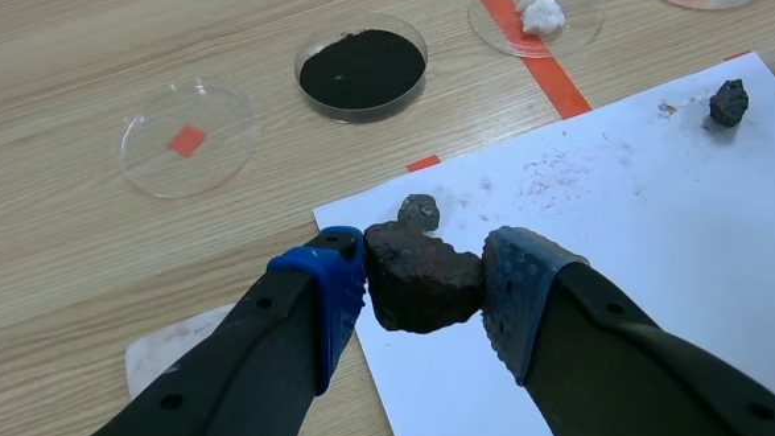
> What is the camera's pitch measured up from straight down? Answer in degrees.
31
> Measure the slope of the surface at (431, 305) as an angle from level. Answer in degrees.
61
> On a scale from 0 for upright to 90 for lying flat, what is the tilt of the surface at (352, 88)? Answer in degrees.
88
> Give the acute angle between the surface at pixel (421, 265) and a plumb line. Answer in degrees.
67
